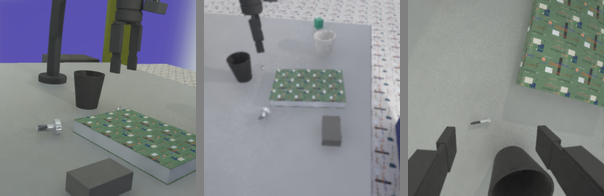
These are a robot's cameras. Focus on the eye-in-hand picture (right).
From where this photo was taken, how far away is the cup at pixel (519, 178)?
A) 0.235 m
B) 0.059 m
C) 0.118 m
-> A)
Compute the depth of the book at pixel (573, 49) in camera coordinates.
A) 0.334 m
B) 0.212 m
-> B)
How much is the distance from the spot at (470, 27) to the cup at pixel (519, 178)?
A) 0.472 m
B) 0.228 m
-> B)
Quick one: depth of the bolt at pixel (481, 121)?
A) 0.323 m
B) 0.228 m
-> B)
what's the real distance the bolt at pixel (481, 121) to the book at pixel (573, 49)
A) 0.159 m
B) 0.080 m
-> A)
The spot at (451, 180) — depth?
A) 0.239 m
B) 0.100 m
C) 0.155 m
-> A)
